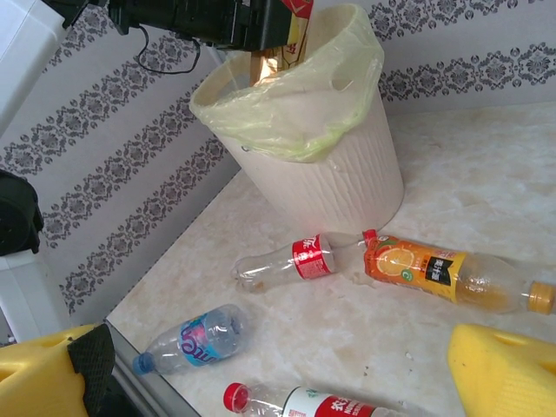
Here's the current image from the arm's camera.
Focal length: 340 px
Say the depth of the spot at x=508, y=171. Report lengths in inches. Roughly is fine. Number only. 20
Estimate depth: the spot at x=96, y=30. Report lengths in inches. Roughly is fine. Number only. 29
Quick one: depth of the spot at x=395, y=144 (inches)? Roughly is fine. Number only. 27
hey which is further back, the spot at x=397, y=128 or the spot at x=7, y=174 spot at x=397, y=128
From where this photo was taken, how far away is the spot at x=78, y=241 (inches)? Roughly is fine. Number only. 30
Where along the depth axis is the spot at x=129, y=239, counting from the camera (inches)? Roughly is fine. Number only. 33
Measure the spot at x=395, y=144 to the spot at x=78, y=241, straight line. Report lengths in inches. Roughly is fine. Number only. 28
